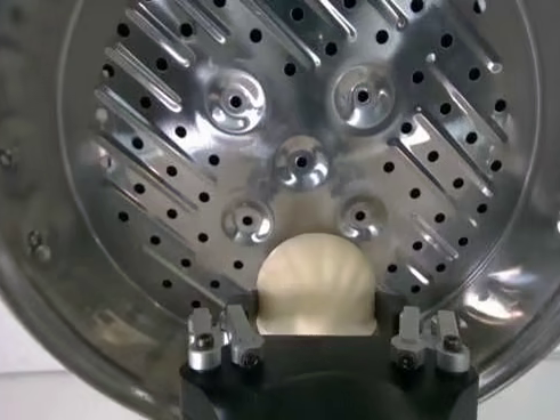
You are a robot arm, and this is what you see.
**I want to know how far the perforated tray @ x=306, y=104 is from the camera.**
around 21.0 cm

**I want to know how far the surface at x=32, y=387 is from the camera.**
around 47.5 cm

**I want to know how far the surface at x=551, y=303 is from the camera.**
around 17.7 cm

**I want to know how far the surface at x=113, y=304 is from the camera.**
around 23.2 cm

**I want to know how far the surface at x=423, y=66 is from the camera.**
around 20.0 cm

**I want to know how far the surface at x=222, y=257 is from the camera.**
around 24.9 cm

